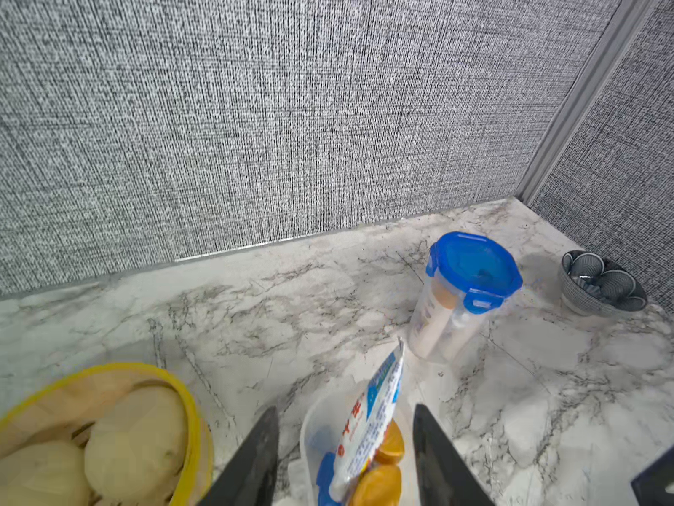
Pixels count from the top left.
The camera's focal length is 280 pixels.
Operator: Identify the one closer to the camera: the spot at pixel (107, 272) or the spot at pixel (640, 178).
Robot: Going with the spot at pixel (107, 272).
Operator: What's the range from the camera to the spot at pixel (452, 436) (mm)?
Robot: Around 294 mm.
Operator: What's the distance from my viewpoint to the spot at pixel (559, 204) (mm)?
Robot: Close to 656 mm.
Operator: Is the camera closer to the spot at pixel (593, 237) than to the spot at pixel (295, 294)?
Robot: no
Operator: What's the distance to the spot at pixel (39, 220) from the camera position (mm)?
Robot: The depth is 355 mm.
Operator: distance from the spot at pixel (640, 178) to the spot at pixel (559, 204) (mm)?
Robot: Best guess: 143 mm.
